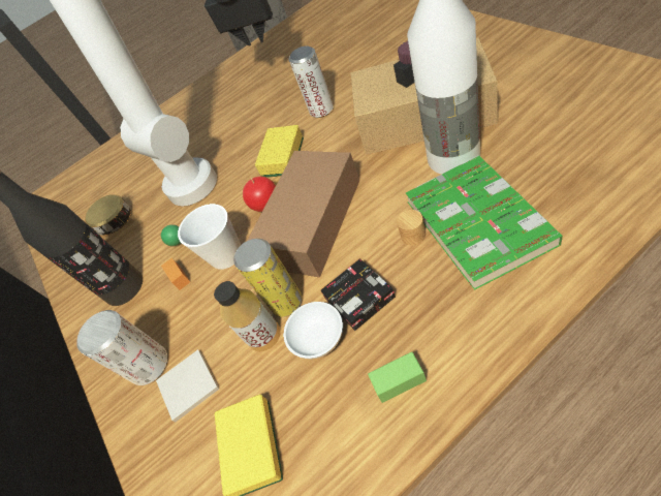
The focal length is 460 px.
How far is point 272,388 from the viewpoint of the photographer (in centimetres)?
63.0

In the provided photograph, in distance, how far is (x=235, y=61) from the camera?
1203 mm

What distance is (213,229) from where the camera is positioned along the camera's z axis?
31.34 inches

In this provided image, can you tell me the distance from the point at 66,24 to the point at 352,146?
1.611ft

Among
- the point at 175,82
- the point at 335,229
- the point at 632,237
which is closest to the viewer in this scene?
the point at 632,237

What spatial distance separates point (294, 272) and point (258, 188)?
0.17m

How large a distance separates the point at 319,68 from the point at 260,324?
0.52 m

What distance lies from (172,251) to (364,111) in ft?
1.40

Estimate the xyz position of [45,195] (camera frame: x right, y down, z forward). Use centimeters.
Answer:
(-66.7, -12.2, 108.0)

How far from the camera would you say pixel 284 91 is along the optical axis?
1055 millimetres

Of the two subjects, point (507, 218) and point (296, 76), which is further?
point (296, 76)

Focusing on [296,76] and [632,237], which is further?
[296,76]

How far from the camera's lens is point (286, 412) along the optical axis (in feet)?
1.98

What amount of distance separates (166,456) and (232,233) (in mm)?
338

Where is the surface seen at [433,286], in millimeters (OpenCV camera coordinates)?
(145, 55, 652)

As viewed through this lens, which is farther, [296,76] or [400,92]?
[296,76]

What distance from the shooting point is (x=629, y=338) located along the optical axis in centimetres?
117.2

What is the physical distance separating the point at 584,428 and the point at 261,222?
918 mm

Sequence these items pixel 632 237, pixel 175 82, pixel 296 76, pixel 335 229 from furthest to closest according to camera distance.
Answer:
pixel 175 82
pixel 296 76
pixel 335 229
pixel 632 237

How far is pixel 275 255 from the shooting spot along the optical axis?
61.5cm

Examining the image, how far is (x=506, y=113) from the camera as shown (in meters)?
0.81

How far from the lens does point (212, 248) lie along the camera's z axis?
2.381ft

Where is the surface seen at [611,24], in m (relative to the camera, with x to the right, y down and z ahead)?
(1.160, -0.921, 1.898)
